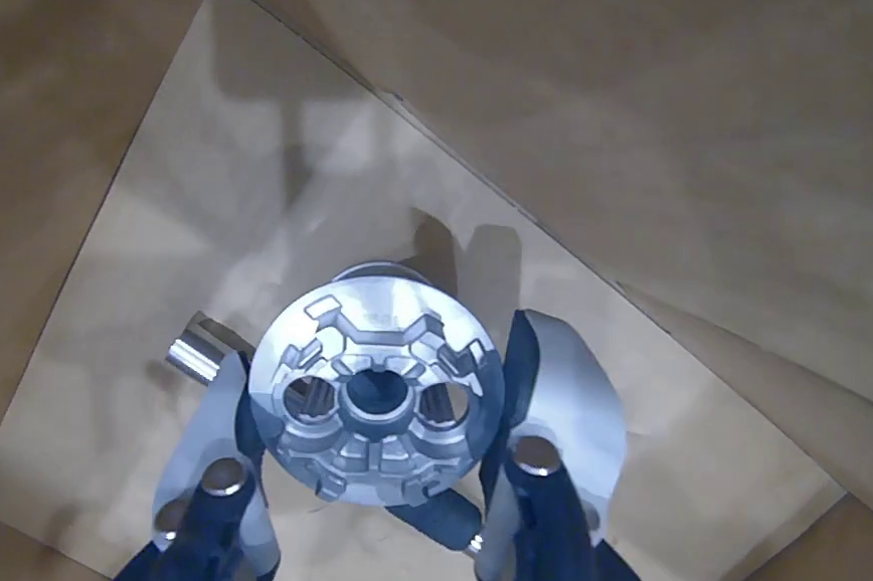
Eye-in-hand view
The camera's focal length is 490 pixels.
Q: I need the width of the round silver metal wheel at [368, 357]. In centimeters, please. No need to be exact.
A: 5 centimeters
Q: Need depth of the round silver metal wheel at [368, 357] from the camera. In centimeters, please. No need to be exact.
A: 10 centimeters
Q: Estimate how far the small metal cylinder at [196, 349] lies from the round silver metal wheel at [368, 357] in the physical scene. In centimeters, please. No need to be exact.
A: 7 centimeters
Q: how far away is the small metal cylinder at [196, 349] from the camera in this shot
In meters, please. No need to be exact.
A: 0.15 meters
